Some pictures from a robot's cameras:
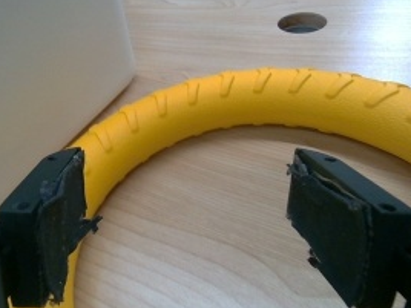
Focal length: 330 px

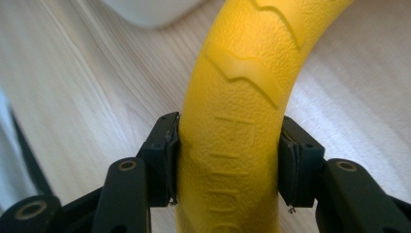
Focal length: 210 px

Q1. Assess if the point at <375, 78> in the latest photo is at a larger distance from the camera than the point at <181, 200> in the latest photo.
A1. Yes

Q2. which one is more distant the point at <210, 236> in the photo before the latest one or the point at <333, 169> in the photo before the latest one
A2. The point at <210, 236> in the photo before the latest one

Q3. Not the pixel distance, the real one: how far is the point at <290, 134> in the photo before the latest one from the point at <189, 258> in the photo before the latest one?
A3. 12.2 centimetres

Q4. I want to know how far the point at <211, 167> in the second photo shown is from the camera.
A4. 7.1 centimetres

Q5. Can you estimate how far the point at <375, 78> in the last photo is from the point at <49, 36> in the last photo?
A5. 26.4 centimetres

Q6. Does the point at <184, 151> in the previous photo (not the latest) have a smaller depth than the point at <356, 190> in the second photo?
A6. No

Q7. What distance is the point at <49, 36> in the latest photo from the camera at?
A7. 19.2 centimetres

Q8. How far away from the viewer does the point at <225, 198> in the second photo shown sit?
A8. 7.2 centimetres

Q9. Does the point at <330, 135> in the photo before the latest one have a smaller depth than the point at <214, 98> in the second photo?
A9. No

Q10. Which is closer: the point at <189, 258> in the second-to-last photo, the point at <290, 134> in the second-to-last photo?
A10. The point at <189, 258> in the second-to-last photo

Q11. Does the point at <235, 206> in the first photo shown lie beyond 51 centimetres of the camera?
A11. No

